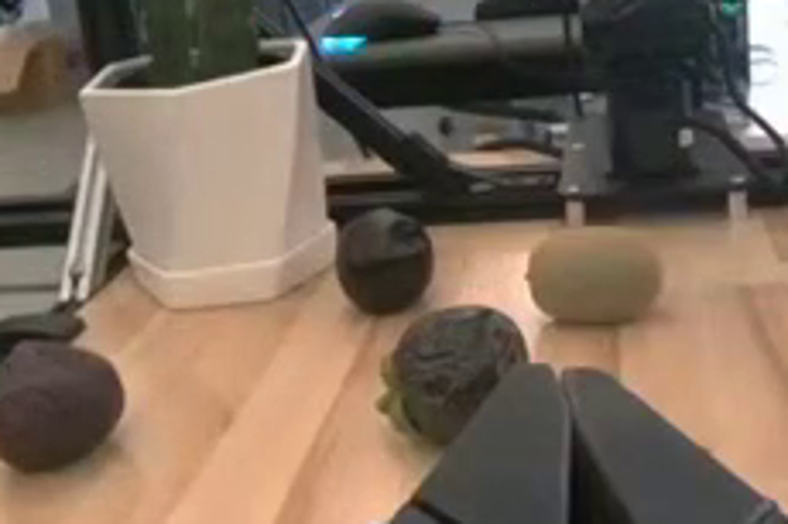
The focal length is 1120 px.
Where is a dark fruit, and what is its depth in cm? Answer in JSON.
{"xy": [53, 385], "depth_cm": 48.9}
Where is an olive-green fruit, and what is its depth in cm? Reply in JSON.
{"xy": [594, 265], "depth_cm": 58.3}
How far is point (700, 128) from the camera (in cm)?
76.2
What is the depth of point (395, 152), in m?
0.778
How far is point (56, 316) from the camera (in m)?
0.668
